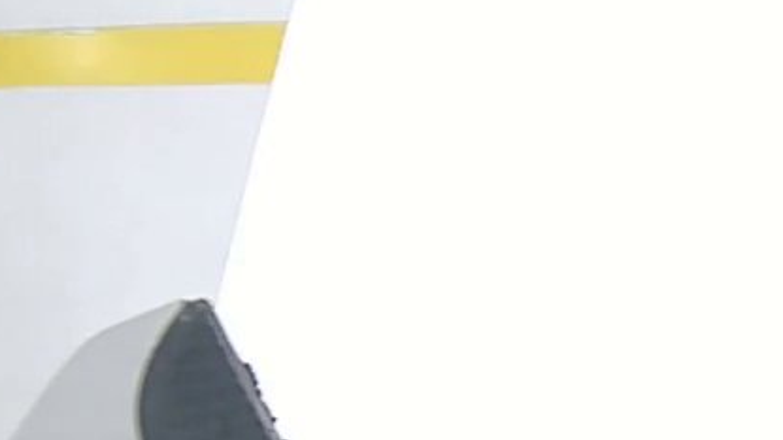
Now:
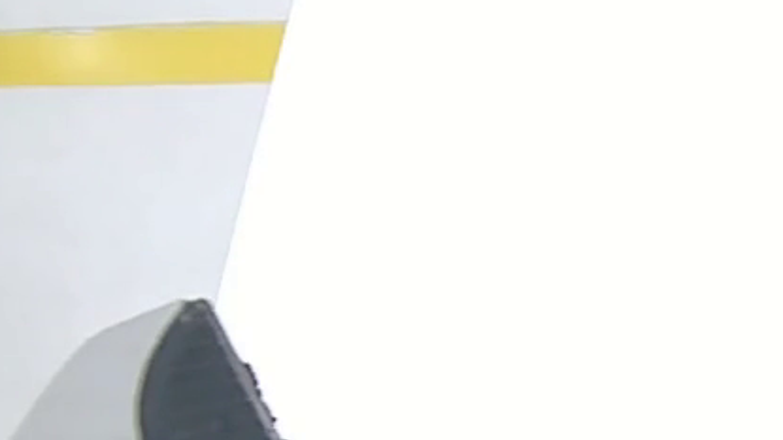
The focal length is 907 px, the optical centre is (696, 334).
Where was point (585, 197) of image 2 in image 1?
[586, 198]
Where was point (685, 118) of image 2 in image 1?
[686, 119]
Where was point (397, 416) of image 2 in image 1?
[398, 417]
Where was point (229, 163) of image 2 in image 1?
[229, 163]
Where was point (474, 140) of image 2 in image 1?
[475, 142]
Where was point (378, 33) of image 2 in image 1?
[379, 34]
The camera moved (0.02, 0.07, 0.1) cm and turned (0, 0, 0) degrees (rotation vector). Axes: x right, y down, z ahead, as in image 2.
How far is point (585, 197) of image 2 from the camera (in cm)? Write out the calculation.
Same point in image 1: (586, 198)
Lens distortion: small
Without the rotation = (586, 198) rotated by (0, 0, 0) degrees = (586, 198)
Disparity in x = 586 - 585 = 1 px, too small to triangulate
Estimated depth ~ 47.2 cm
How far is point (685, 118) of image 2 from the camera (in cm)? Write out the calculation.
Same point in image 1: (686, 119)
Lens distortion: small
Without the rotation = (686, 119) rotated by (0, 0, 0) degrees = (686, 119)
Disparity in x = 686 - 685 = 1 px, too small to triangulate
Estimated depth ~ 47.7 cm
